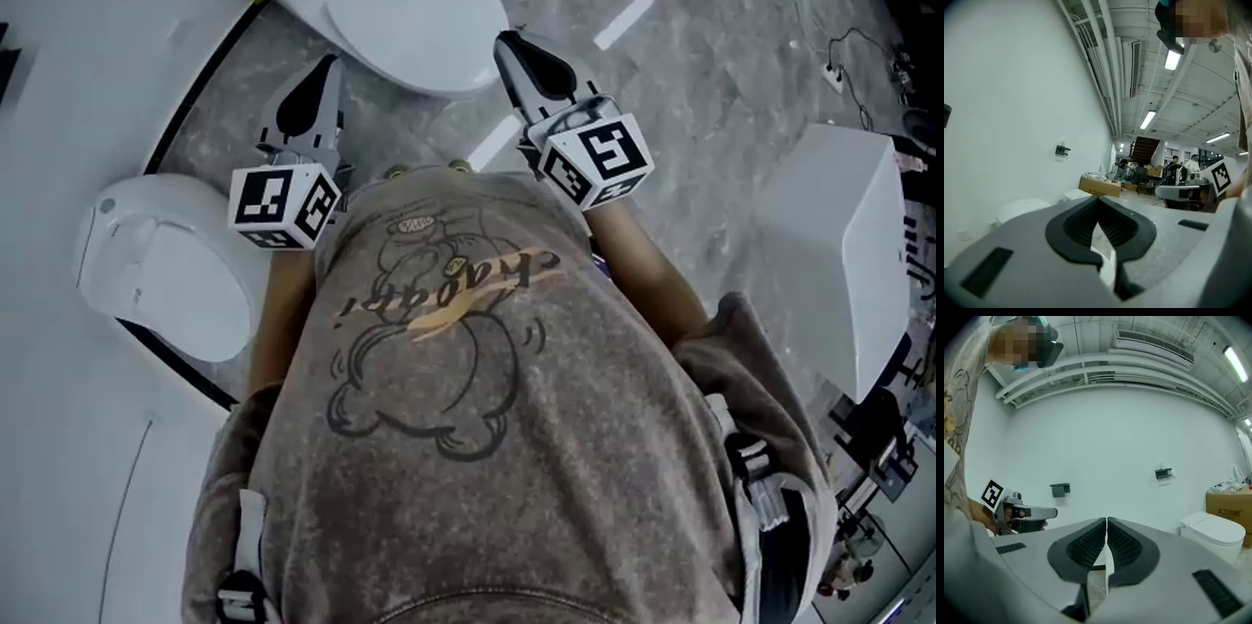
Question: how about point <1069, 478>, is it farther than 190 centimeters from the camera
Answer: No.

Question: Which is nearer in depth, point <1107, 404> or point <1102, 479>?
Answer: Point <1102, 479>.

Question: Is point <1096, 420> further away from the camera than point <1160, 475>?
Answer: Yes.

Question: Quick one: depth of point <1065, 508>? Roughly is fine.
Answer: 92 centimeters.

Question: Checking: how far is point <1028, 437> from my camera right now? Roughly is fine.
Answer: 111 centimeters.

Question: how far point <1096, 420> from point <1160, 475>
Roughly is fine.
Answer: 101 centimeters.

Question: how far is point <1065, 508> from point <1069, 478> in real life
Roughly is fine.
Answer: 33 centimeters.

